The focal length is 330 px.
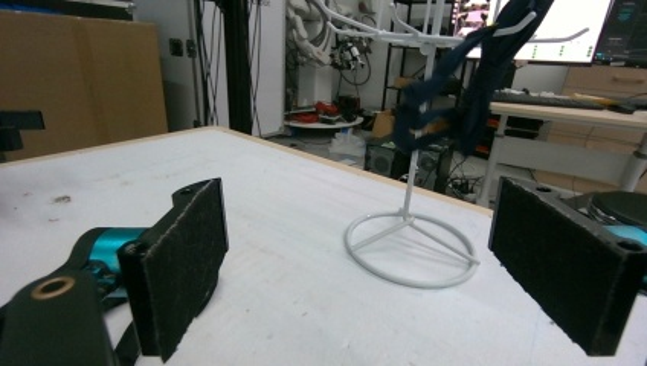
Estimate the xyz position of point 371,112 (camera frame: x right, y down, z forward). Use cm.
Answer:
(48.3, -70.7, 327.7)

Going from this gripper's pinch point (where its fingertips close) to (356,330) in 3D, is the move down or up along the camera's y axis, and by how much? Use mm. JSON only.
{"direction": "down", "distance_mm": 101}

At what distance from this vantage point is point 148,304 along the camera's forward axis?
0.209 ft

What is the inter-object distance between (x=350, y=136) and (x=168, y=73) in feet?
4.827

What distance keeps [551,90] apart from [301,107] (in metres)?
1.963

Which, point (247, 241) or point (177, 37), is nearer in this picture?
point (247, 241)

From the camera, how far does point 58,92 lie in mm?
1534

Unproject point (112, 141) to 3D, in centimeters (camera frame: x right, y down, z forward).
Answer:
(-113.3, -22.9, 177.1)

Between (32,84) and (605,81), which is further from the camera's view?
(605,81)

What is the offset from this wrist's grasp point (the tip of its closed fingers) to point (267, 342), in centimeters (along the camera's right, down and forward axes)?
(-4.8, 10.4, 12.1)

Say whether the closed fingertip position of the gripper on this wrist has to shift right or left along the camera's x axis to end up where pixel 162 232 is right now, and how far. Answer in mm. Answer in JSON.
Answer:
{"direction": "left", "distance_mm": 42}

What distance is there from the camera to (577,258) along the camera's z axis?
0.069 m

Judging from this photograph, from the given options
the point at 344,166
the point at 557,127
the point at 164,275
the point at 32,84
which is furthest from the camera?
the point at 557,127

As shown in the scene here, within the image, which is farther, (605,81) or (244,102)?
(605,81)

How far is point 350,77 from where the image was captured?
3488 millimetres

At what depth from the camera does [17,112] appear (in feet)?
1.266

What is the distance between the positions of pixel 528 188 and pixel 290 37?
115.06 inches

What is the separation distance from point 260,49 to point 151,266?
2578mm

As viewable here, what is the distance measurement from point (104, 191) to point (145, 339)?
0.450 meters

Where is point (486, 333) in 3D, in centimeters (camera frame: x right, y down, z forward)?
(12.4, 11.3, 24.9)

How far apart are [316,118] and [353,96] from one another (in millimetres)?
676

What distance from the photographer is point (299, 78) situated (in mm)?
3106

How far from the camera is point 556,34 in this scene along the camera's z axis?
4.519 ft

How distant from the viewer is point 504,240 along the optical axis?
0.096 m

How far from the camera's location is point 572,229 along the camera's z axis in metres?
0.071

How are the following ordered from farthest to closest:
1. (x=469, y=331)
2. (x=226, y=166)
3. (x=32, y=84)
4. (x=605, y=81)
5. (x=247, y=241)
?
1. (x=605, y=81)
2. (x=32, y=84)
3. (x=226, y=166)
4. (x=247, y=241)
5. (x=469, y=331)

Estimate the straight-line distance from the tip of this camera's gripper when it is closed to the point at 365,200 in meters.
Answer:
0.340
